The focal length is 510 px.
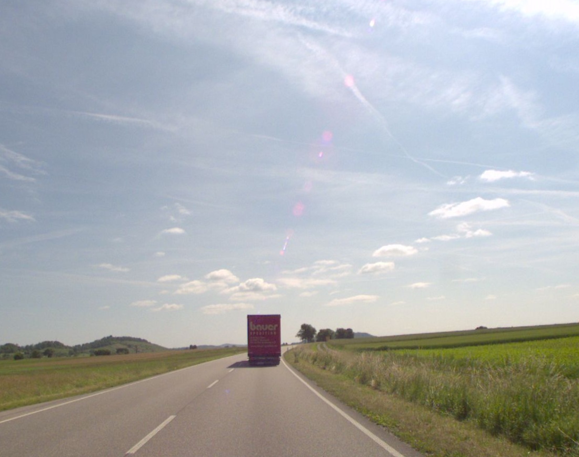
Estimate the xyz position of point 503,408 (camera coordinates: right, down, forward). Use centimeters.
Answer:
(373, 311, 884)

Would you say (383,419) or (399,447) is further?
(383,419)

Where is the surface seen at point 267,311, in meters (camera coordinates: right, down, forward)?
(-1.69, 6.04, 37.88)

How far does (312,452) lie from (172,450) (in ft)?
6.65

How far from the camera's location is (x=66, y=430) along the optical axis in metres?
8.77

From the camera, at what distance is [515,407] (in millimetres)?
8416

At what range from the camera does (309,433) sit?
827 cm

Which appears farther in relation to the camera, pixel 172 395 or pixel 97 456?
pixel 172 395

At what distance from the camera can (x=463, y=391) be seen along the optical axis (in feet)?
34.9

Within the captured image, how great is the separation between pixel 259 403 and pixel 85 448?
6.36 m

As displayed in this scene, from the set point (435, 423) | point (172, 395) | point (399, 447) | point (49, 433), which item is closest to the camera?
point (399, 447)

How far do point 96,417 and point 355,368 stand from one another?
15832 millimetres

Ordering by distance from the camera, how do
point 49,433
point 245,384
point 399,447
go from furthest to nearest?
1. point 245,384
2. point 49,433
3. point 399,447

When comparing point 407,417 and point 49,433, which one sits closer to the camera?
point 49,433

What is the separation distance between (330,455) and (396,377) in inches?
397

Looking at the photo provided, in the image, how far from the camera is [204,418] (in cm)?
1009

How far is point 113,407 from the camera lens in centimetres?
1236

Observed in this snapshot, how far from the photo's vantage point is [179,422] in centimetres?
953

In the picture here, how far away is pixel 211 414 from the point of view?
10.7m

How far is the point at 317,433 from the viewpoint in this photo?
8464 millimetres

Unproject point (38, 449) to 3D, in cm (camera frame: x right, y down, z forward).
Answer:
(-388, 328, 706)

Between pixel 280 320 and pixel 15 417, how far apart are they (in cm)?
2741

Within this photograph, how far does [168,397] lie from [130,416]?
4.06 metres
